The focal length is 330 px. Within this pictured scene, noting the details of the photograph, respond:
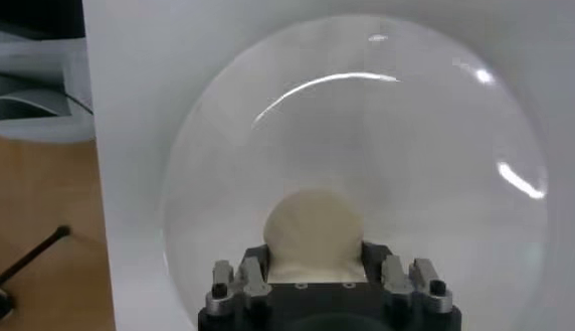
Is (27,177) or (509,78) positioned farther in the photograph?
(27,177)

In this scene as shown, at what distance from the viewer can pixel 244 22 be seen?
0.276 meters

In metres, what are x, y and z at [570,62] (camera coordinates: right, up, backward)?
(0.251, 0.091, -0.283)

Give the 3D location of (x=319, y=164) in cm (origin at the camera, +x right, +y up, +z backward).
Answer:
(2.7, 0.1, -27.5)

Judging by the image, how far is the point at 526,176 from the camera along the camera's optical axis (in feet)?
0.879

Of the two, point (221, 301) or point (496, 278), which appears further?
point (496, 278)

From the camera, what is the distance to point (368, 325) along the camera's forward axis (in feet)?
0.423

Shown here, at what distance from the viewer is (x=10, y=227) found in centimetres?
99.1

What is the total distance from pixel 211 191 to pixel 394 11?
21.3 centimetres

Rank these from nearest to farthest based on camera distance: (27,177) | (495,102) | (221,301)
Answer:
(221,301)
(495,102)
(27,177)

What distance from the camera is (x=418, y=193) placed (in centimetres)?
27.7

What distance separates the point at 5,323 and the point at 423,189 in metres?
1.286

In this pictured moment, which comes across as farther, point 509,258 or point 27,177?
point 27,177

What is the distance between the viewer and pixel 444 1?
27.9cm

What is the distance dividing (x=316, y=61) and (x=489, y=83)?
140 mm

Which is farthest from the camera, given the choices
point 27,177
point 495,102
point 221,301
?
point 27,177

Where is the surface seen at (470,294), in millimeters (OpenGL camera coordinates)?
(161, -113, -278)

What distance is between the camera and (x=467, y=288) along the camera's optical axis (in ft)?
0.914

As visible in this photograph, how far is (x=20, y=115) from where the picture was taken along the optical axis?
0.768 meters

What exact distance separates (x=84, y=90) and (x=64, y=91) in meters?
0.068

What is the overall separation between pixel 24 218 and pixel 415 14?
45.84 inches

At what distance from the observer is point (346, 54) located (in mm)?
260

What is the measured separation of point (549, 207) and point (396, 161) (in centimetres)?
15.3
